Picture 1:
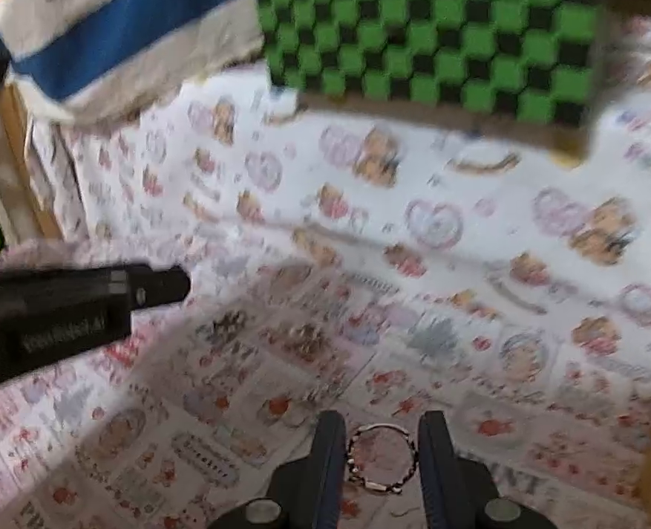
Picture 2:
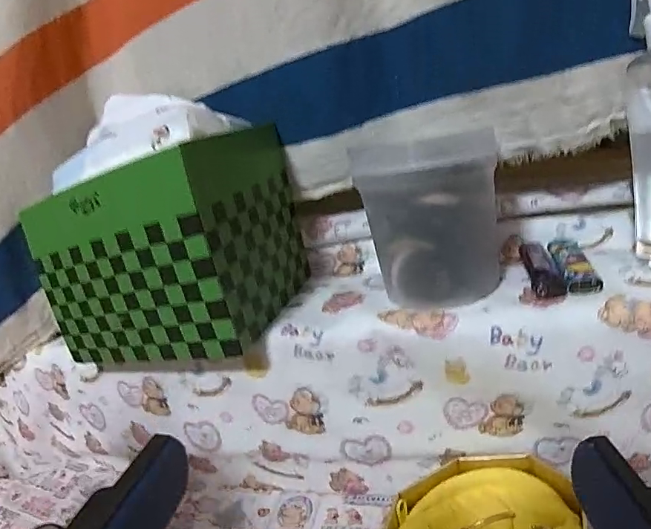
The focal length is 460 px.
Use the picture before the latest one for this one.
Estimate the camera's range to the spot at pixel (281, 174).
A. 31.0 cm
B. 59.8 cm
A
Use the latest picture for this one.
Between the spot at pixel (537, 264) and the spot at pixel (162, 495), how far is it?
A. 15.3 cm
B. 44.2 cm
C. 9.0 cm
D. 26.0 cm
D
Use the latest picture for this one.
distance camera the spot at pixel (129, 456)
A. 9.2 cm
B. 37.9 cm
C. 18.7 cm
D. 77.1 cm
B
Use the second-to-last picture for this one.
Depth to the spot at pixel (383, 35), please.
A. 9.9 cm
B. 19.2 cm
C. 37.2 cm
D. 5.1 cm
B
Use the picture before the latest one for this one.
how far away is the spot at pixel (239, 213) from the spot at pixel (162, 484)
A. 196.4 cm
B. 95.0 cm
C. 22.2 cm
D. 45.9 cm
C
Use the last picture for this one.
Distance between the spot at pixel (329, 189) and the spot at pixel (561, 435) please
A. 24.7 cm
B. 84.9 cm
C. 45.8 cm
A
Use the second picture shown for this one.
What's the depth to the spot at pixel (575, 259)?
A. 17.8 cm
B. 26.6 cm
B
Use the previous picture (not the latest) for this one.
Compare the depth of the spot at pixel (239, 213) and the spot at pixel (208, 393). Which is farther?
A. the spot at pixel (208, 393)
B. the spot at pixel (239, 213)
B
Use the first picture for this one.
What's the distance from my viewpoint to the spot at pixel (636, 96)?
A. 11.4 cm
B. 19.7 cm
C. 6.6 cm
B
